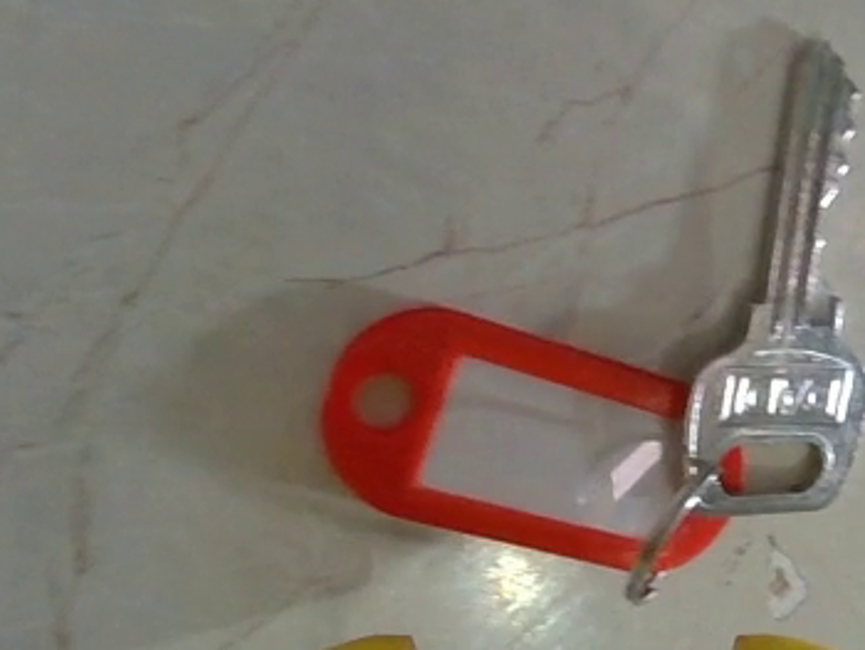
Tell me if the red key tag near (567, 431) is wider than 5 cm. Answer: No
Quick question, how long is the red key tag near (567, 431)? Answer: About 4.1 cm
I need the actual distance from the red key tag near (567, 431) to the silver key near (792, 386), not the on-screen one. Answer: About 2.7 cm
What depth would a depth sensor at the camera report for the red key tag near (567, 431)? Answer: About 10.7 cm
